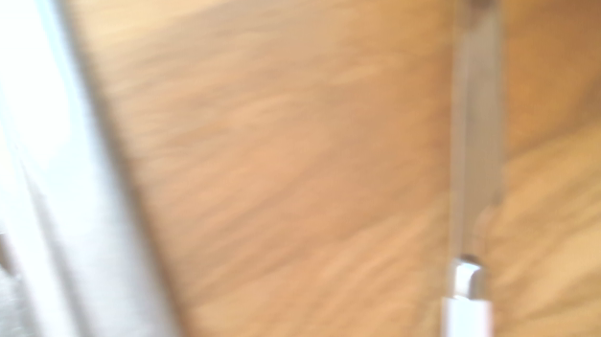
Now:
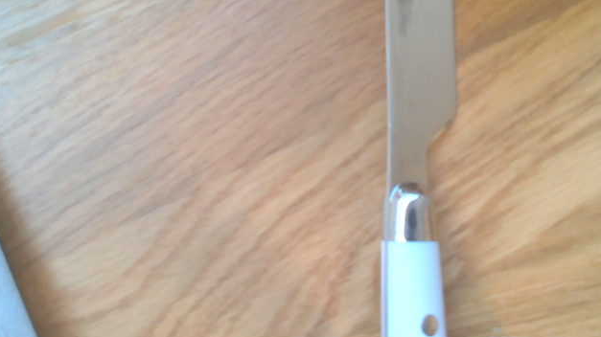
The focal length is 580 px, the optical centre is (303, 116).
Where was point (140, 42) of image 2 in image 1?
[268, 143]
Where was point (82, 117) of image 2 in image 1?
[227, 198]
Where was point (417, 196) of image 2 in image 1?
[477, 266]
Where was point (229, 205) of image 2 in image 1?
[333, 267]
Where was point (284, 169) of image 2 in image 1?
[373, 242]
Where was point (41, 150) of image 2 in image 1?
[197, 223]
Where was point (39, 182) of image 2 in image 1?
[196, 247]
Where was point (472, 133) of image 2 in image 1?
[512, 218]
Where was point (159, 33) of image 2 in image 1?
[282, 136]
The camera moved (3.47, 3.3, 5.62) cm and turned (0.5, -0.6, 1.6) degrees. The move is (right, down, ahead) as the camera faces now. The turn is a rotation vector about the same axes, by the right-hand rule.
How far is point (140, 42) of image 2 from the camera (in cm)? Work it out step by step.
Same point in image 1: (268, 143)
Lens distortion: small
Without the rotation = (268, 143) rotated by (-0.5, 0.6, -1.6) degrees = (275, 149)
Disparity in x = 275 - 140 = 135 px
Pixels from centre = 275 - 303 = -28 px
Depth = (focal length * move right - pixels from centre * move ahead) / disparity = (580 * 3.47 - (-28) * 5.62) / 135 = (2012.6 - (-157.36)) / 135 = 2169.96 / 135 = 16.1 cm
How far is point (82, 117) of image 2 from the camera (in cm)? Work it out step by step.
Same point in image 1: (227, 198)
Lens distortion: small
Without the rotation = (227, 198) rotated by (-0.5, 0.6, -1.6) degrees = (235, 205)
Disparity in x = 235 - 82 = 153 px
Pixels from centre = 235 - 303 = -68 px
Depth = (focal length * move right - pixels from centre * move ahead) / disparity = (580 * 3.47 - (-68) * 5.62) / 153 = (2012.6 - (-382.16)) / 153 = 2394.76 / 153 = 15.7 cm
